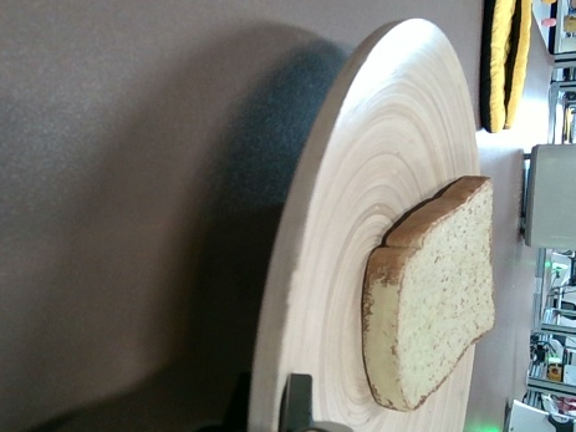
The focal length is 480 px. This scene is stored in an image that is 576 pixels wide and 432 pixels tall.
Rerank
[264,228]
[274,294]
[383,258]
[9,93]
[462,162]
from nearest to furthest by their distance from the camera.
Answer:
[9,93] → [274,294] → [264,228] → [383,258] → [462,162]

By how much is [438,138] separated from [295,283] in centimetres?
19.1

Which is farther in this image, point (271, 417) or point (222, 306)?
point (222, 306)

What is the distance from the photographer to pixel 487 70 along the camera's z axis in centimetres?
56.3

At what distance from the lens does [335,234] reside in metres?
0.202

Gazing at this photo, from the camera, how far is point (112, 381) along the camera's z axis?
0.135 metres

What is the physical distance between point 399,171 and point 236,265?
0.119 meters

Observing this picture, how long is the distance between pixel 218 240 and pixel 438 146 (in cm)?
17.4

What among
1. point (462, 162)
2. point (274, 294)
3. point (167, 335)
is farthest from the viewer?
point (462, 162)

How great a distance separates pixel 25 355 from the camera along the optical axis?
11.3 cm

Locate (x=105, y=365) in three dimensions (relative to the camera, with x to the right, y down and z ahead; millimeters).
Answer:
(-50, 41, 133)

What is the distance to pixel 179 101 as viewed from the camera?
0.502 ft

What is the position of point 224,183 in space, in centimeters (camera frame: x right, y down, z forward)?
(-2.2, -1.1, 17.3)

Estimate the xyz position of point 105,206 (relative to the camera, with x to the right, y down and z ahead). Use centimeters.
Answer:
(-4.9, -0.3, 13.1)

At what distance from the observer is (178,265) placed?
155 millimetres

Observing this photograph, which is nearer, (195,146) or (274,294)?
(274,294)

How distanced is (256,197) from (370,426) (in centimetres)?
15.0

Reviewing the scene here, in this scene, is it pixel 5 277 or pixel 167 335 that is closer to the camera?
pixel 5 277

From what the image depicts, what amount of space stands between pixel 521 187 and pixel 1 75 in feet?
3.823

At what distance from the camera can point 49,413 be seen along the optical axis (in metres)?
0.119

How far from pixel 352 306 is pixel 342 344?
19 mm

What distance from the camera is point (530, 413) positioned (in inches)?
44.87

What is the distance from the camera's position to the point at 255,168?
0.621 feet
